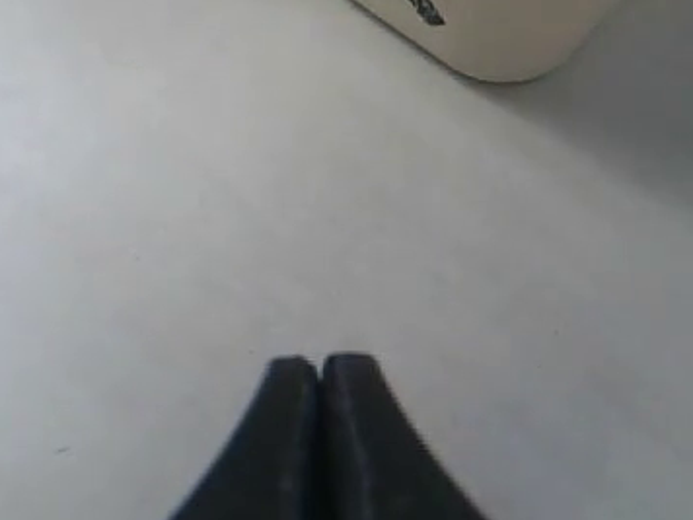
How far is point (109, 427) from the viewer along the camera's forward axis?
0.415 m

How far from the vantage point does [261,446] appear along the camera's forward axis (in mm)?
94

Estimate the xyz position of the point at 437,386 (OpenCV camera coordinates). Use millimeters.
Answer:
(39, 55, 426)

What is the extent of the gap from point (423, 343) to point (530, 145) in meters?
0.118

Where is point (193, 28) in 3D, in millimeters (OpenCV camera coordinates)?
(-81, -122, 497)

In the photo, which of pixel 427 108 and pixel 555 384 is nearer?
pixel 555 384

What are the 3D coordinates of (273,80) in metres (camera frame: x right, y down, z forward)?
(-0.038, -0.092, 0.486)

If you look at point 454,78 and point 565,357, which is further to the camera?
point 454,78

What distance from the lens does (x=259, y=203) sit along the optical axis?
18.04 inches

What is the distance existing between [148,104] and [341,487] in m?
0.411

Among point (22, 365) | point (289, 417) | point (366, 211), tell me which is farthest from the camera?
point (366, 211)

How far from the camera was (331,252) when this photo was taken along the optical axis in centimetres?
45.0

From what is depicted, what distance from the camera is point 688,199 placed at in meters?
0.466

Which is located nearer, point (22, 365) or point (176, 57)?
point (22, 365)

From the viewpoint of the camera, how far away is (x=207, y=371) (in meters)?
0.426

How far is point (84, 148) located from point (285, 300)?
0.419 ft

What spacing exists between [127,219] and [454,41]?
0.179m

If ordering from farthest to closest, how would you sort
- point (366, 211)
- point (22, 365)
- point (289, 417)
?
point (366, 211), point (22, 365), point (289, 417)

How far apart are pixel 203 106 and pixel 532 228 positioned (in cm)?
17.3

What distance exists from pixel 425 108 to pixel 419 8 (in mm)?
51

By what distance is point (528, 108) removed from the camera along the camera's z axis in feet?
1.587

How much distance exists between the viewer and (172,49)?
0.491 metres

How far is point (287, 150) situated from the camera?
47.0 cm
